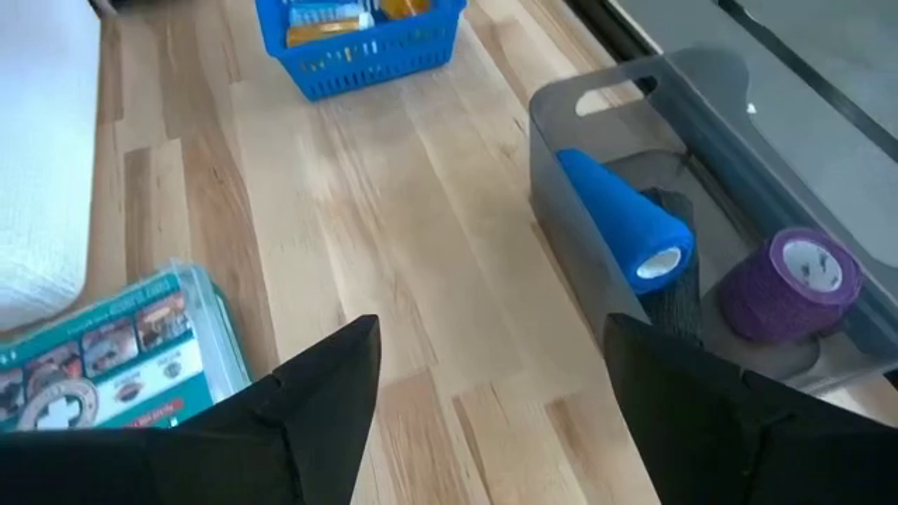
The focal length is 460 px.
the blue roll at 620,220 offset from gripper (L/R) - 71 millimeters right
left or right from the gripper to the purple roll at 793,285 - right
the blue roll at 620,220 forward separation from the jaw tips along the approach axis - 127 millimeters
